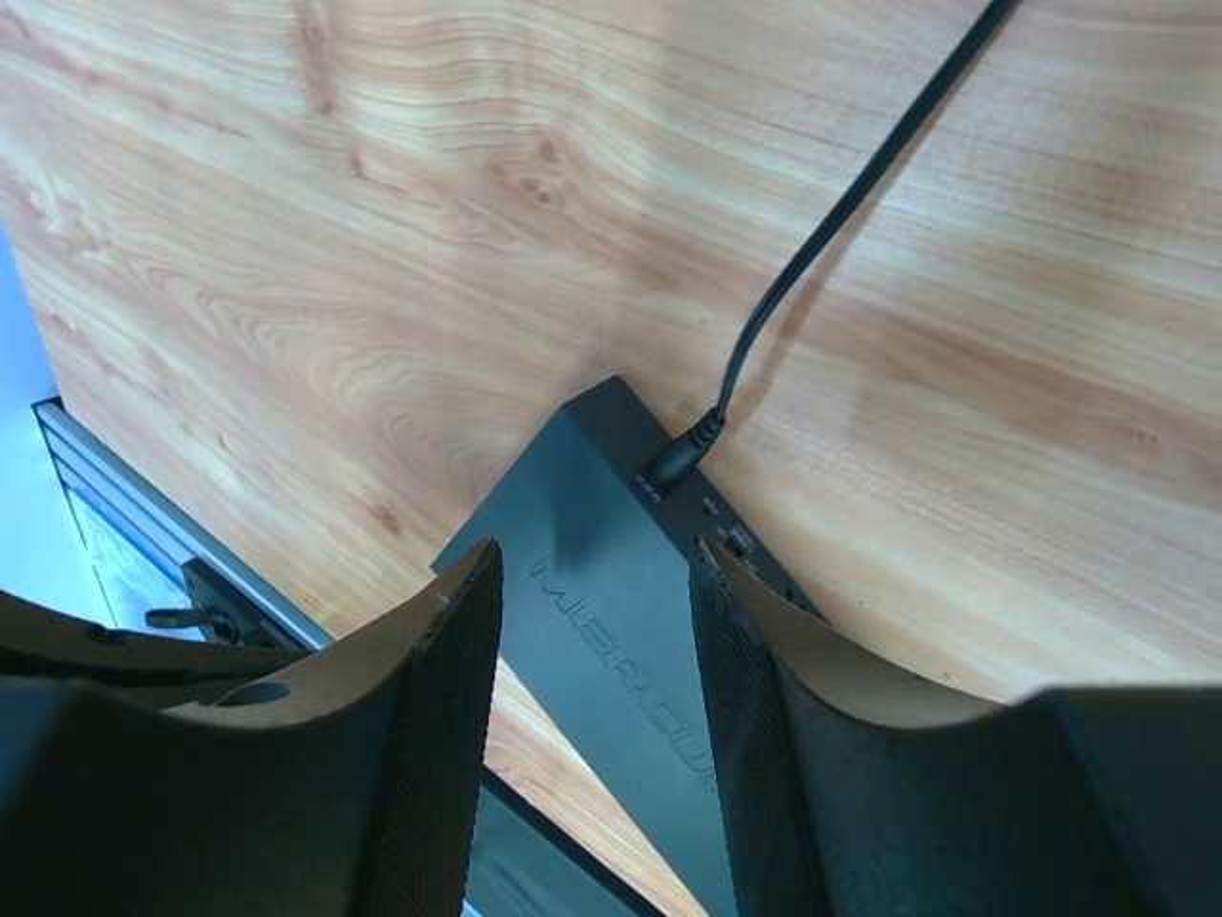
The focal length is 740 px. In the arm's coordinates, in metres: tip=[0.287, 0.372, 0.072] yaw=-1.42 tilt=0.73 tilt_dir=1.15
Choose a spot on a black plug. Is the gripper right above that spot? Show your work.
Black plug: at (678, 465)
Going straight down, the gripper lands at: (730, 452)
Error right in the picture ≈ -0.005 m
Error up in the picture ≈ 0.003 m
Picture right, in the arm's axes = (cos(yaw), sin(yaw)) = (cos(-1.42), sin(-1.42)) = (0.150, -0.989)
Picture up, in the arm's axes = (-sin(yaw), cos(yaw)) = (0.989, 0.150)
Move = error right × picture right + error up × picture up = -0.005 × (0.150, -0.989) + 0.003 × (0.989, 0.150) = (0.002, 0.005) m
Target = tip + move = (0.287, 0.372) + (0.002, 0.005) = (0.289, 0.377) m
Length of the move = √(0.002² + 0.005²) = 0.005 m
Lined up (within 0.02 m)? 0.005 < 0.02, so yes
